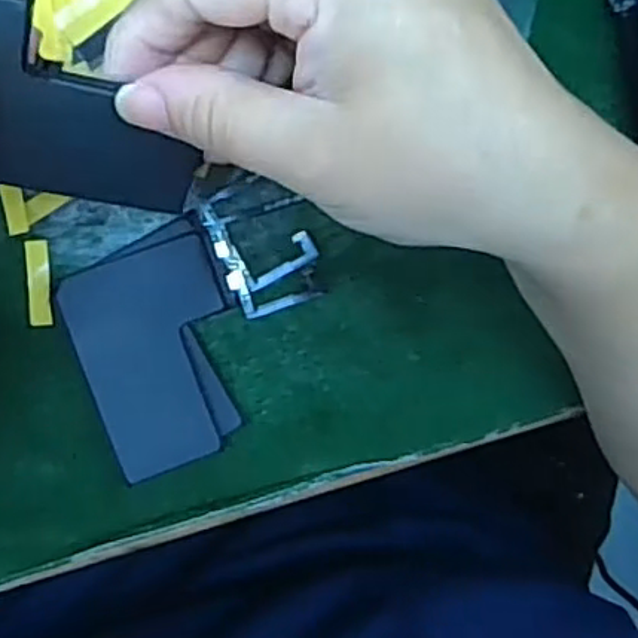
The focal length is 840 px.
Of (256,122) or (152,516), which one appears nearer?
(256,122)

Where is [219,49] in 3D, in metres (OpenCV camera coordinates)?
(-0.026, -0.070, 0.224)

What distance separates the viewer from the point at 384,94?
0.586ft

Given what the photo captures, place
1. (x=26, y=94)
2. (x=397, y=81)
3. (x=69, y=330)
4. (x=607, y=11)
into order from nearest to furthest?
1. (x=397, y=81)
2. (x=26, y=94)
3. (x=69, y=330)
4. (x=607, y=11)

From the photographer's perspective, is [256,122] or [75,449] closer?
[256,122]

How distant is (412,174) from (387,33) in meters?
0.030

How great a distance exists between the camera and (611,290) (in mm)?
214

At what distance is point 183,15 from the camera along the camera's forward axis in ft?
0.639

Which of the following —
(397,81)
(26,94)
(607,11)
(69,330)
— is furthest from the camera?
(607,11)

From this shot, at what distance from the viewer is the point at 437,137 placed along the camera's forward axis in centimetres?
18.1

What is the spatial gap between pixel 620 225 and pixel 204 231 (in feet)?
0.488

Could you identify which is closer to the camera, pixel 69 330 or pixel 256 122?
pixel 256 122

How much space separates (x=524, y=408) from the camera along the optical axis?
1.073ft

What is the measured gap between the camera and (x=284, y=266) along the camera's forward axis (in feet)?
1.008

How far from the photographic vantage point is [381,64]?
176 mm

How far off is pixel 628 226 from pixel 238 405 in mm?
157

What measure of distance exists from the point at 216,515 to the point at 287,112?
170mm

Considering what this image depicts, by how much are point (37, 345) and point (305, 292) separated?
0.097 metres

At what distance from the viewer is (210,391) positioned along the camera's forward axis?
30.2 centimetres

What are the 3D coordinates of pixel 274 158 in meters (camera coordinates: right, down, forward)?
(-0.010, -0.037, 0.193)

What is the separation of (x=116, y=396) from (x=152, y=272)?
45 mm

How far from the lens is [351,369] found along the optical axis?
31.5 centimetres

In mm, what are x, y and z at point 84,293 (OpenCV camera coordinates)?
(-81, -9, 290)
